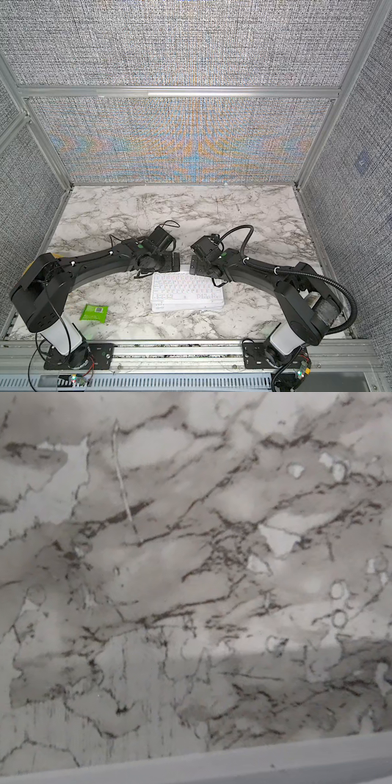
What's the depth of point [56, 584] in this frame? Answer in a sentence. Its depth is about 12.2 cm.
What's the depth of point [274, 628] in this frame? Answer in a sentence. Its depth is about 15.2 cm.
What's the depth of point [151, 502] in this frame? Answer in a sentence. Its depth is about 13.2 cm.
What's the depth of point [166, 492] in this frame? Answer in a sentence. Its depth is about 13.4 cm.
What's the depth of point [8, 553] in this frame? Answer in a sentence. Its depth is about 11.6 cm.
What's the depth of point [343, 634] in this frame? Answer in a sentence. Its depth is about 16.2 cm.
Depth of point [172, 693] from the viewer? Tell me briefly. Around 13.9 cm.
